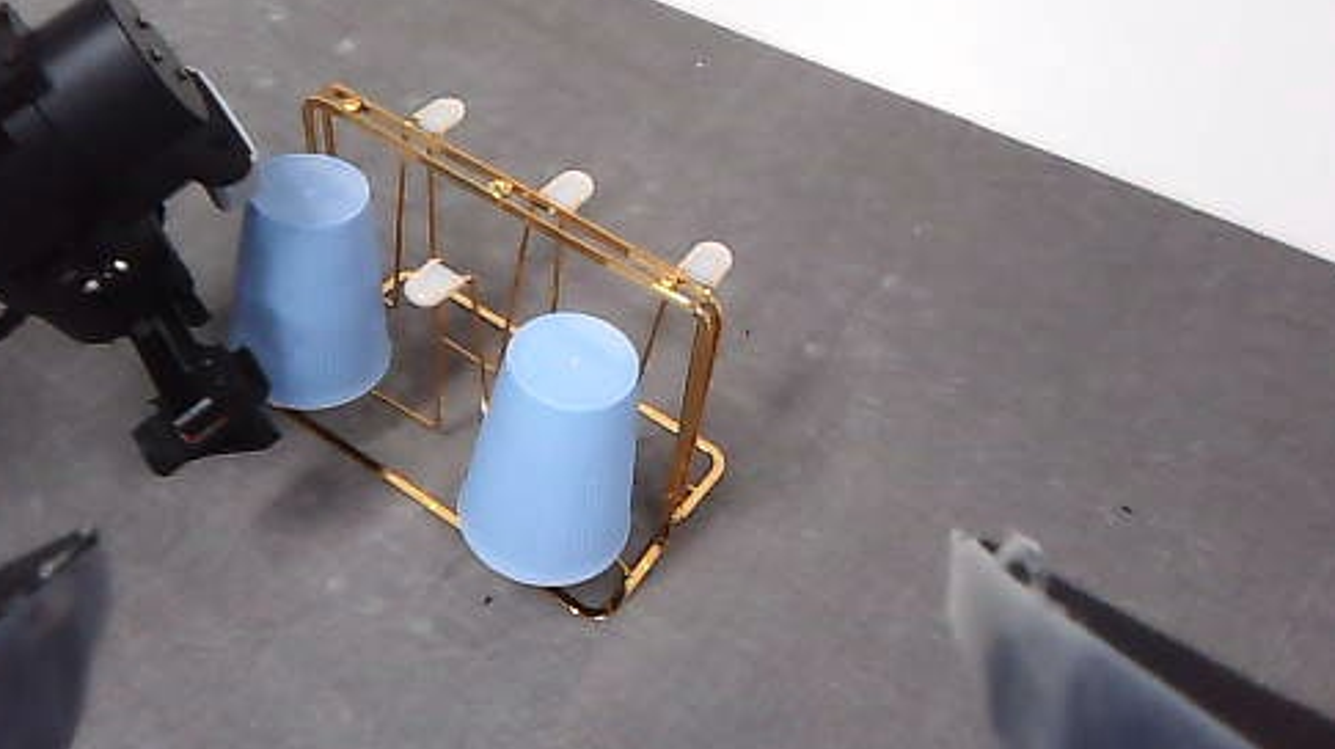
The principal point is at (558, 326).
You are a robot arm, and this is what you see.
Prompt: With the camera at the origin and axes x right, y down, z forward, what are the coordinates of the blue cup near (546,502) in mm?
Response: -5, 75, 527

